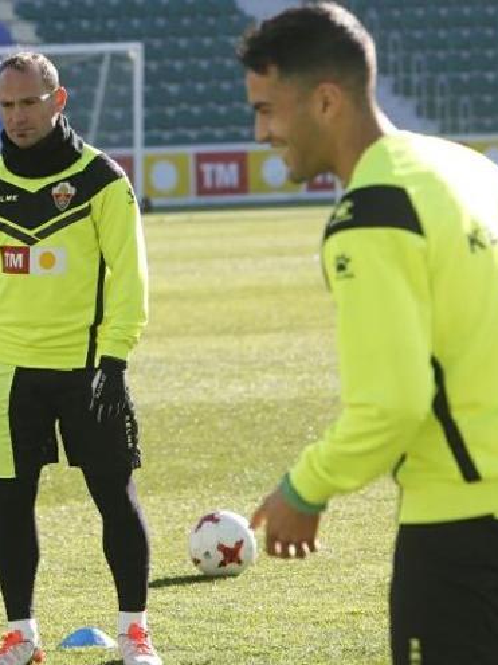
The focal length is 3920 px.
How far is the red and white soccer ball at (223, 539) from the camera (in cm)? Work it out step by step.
Opposite edges: (188, 543), (257, 543)
Physical size: about 28.6 cm
Size in pixels = 257 - 188 = 69 px
Depth = focal length * physical size / size in pixels = 3920 * 28.6 / 69 = 1624.8 cm
